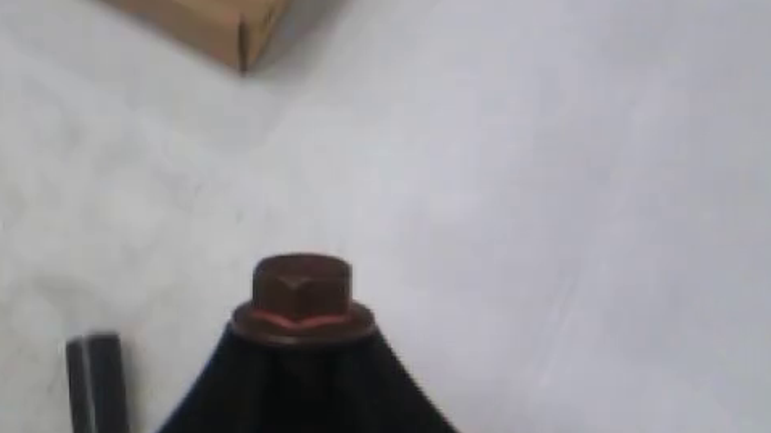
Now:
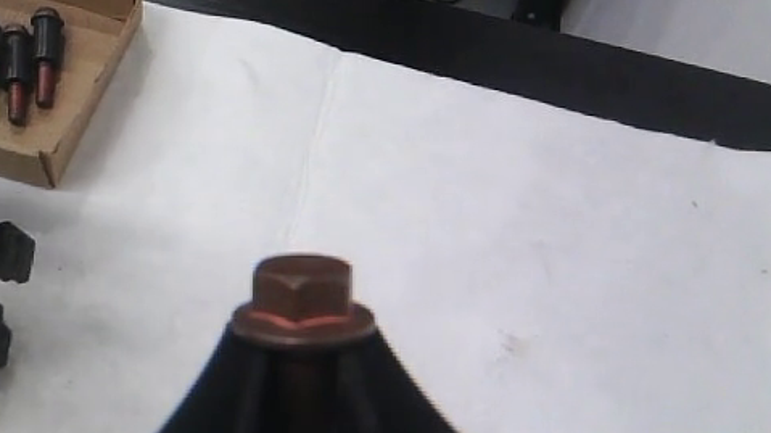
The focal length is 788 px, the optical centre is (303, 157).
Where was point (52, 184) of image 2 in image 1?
[244, 67]
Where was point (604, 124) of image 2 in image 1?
out of view
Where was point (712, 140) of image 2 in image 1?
out of view
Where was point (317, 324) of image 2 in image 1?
moved
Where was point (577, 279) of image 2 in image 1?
out of view
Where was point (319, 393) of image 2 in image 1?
on the gripper
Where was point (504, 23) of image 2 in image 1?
out of view
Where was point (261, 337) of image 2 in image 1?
on the gripper
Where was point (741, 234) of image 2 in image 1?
out of view
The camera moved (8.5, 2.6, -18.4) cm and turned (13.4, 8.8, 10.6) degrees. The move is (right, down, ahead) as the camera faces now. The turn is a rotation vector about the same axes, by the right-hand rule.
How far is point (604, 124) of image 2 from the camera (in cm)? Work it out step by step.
Same point in image 1: out of view, so can't triangulate
Depth by eye: about 55.6 cm
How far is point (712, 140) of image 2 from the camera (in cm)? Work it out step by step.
Same point in image 1: out of view, so can't triangulate
Depth by eye: about 55.7 cm
